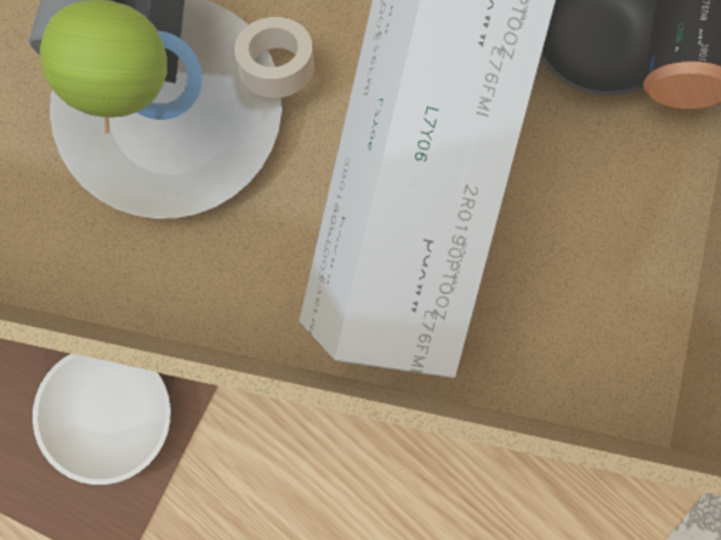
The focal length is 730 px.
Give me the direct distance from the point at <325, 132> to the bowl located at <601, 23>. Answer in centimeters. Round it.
~21 centimeters
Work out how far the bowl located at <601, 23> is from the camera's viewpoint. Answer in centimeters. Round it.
~52 centimeters
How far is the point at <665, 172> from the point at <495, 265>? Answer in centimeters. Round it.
~14 centimeters
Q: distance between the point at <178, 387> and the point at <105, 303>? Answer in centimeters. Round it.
~8 centimeters
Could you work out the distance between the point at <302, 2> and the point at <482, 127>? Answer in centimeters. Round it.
~23 centimeters
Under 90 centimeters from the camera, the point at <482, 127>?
yep
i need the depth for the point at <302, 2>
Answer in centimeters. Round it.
~52 centimeters
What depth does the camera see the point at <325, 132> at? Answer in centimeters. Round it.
~51 centimeters
